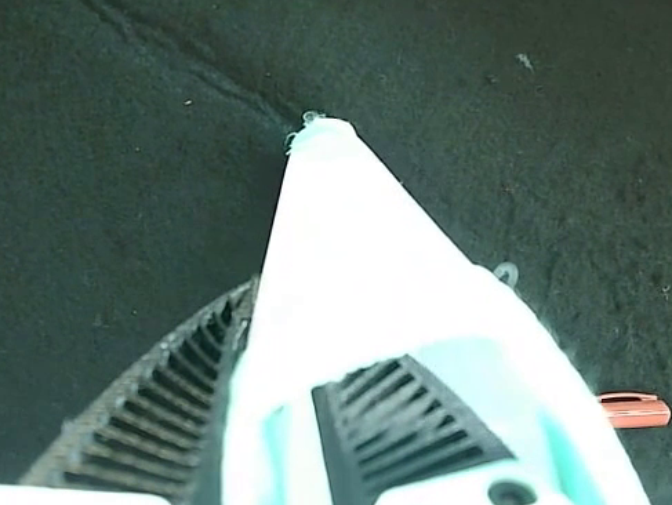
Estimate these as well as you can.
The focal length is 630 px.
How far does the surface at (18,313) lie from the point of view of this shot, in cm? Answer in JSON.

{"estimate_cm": 25.3}

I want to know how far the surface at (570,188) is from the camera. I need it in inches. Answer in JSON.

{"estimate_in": 9.6}

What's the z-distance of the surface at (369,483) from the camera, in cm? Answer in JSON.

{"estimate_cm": 8.8}

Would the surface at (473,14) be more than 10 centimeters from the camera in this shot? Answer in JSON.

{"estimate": true}

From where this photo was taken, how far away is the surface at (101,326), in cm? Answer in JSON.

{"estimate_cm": 25.5}

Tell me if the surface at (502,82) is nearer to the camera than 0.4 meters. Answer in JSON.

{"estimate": true}

